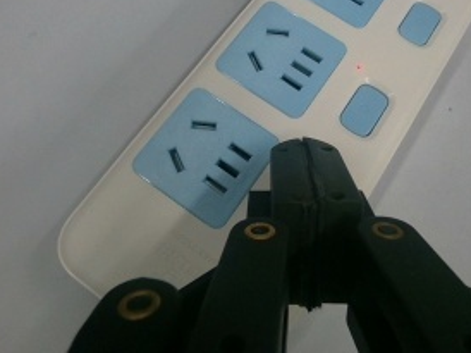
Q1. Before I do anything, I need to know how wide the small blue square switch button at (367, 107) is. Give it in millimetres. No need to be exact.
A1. 11 millimetres.

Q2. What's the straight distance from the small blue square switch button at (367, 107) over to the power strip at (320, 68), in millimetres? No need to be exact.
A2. 21 millimetres.

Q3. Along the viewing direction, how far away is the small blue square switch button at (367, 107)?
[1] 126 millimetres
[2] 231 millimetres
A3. 1

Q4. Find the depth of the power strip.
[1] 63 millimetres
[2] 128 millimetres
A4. 2

